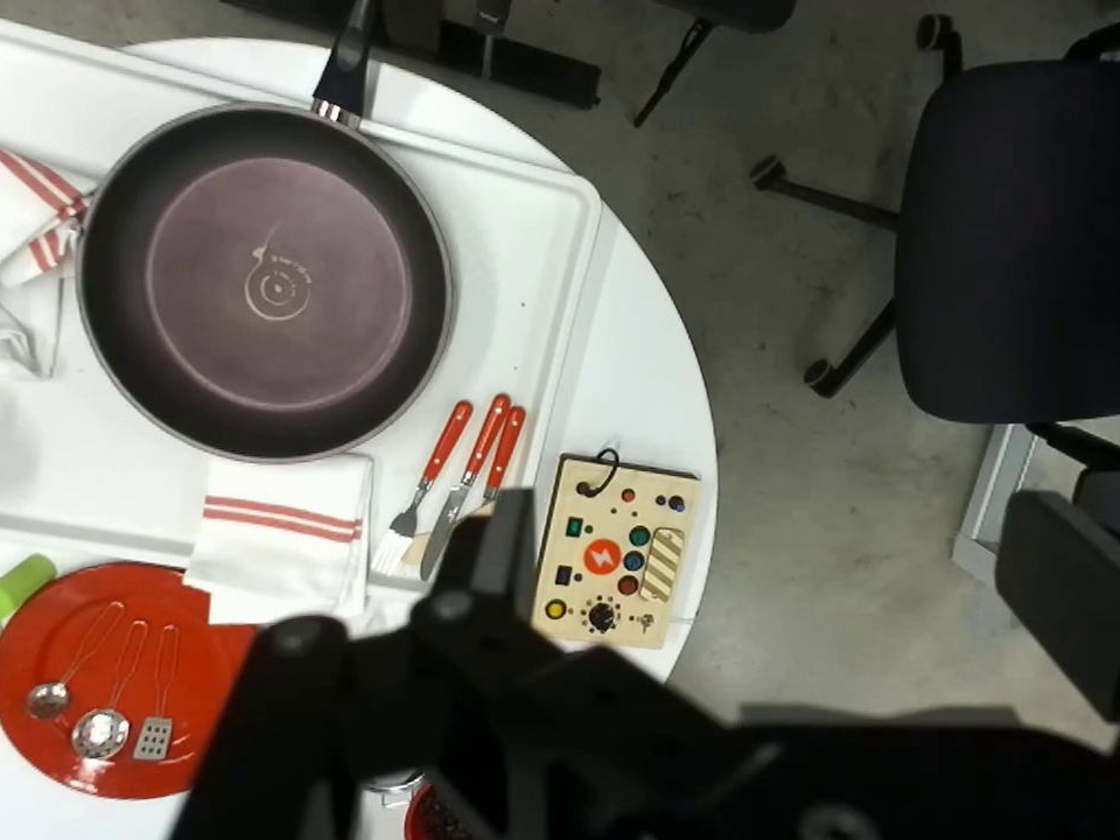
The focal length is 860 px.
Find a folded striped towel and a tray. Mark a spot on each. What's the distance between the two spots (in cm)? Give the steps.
Folded striped towel: pixel (282, 548), depth ≈ 84.5 cm
Tray: pixel (509, 258), depth ≈ 81.1 cm
Offset in the image plane ≈ 36.1 cm
Depth offset = 84.5 - 81.1 = 3.4 cm
Distance = sqrt(offset in the image plane^2 + depth offset^2) = sqrt(36.1^2 + 3.4^2) = 36.3 cm
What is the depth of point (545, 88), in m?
1.42
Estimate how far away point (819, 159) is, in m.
1.55
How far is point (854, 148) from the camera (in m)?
1.55
